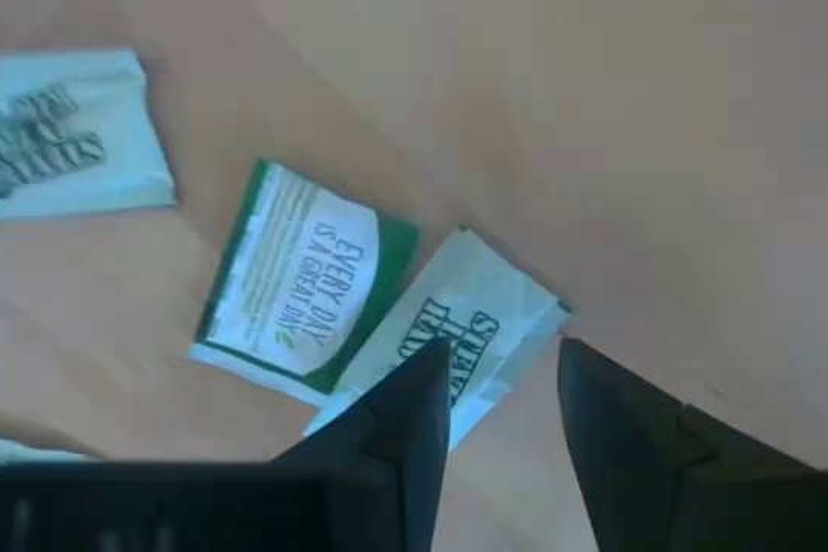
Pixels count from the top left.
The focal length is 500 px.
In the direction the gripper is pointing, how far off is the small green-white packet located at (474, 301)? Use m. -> 0.016 metres
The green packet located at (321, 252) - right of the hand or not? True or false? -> false
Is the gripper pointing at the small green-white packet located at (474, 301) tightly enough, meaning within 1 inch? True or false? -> true
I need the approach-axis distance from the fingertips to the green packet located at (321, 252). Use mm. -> 17 millimetres
